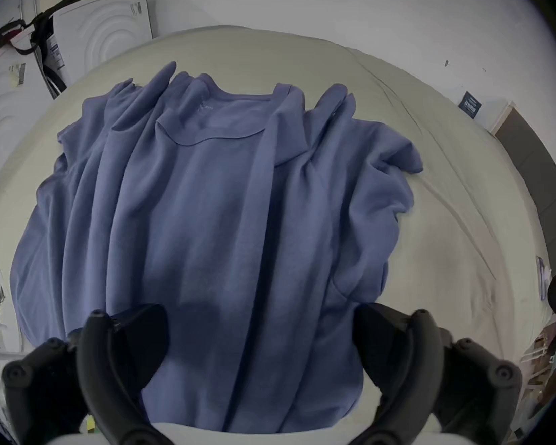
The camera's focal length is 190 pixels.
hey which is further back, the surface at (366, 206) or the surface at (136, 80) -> The surface at (136, 80)
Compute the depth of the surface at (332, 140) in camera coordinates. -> About 5.2 inches
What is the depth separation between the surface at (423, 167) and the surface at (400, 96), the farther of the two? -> About 4.4 inches
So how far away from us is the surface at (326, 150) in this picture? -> About 5.1 inches
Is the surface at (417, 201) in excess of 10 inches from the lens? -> No
